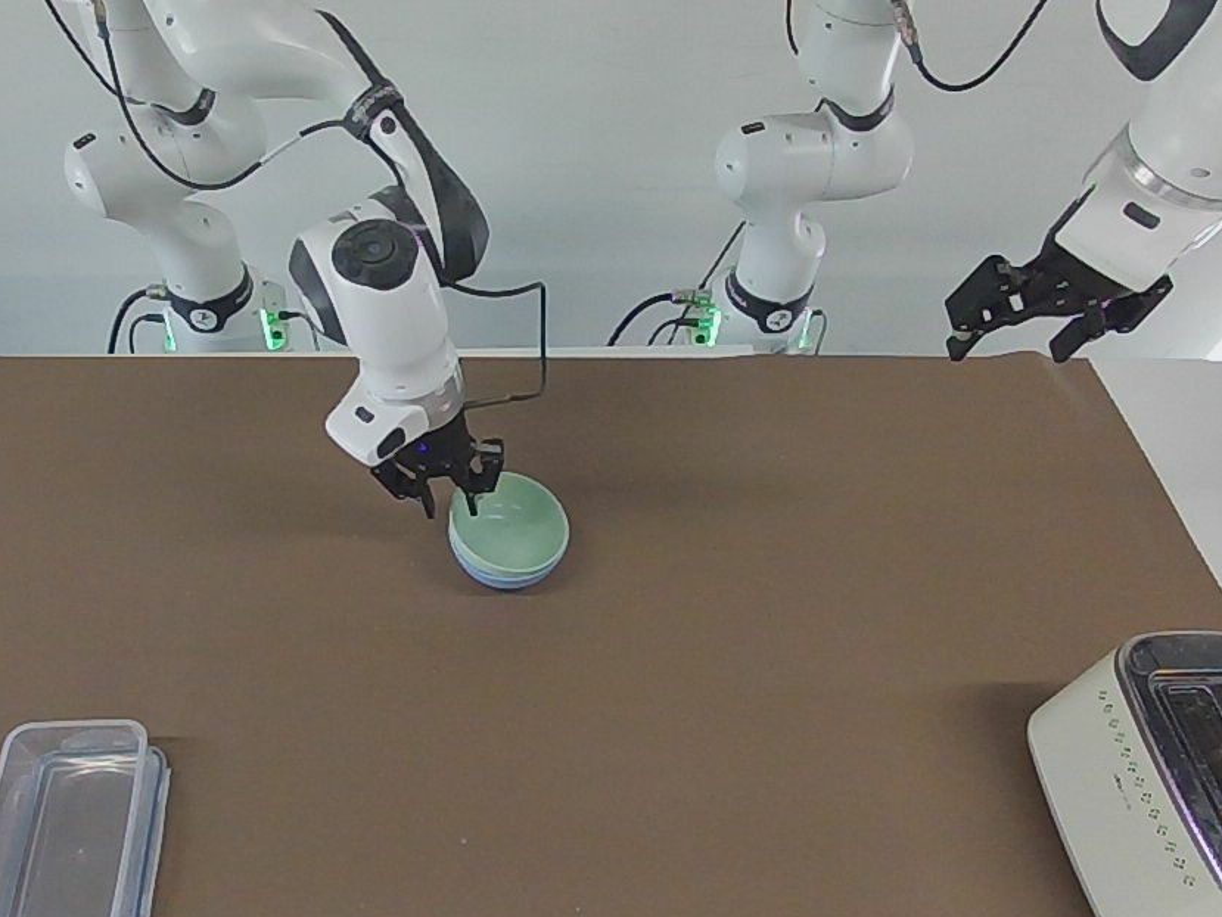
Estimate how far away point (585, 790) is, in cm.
89.8
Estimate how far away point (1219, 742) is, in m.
0.77
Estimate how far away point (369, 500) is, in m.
1.10
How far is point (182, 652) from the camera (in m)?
0.97
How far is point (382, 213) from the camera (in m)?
0.78
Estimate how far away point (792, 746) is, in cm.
92.8
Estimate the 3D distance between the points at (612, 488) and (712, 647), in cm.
23.8
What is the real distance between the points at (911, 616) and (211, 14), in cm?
91.3
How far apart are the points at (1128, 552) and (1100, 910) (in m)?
0.46
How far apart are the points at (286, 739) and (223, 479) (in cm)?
35.8
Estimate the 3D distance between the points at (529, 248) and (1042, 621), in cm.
120.8
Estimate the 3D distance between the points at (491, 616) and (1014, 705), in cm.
56.4
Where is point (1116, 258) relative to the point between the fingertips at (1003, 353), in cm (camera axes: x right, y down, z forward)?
-4.3, -1.9, -20.0
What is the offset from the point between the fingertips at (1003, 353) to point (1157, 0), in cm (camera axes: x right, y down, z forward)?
-3.7, -16.2, -22.7
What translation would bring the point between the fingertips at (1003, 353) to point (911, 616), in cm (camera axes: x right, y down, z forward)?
4.3, 24.6, 25.8
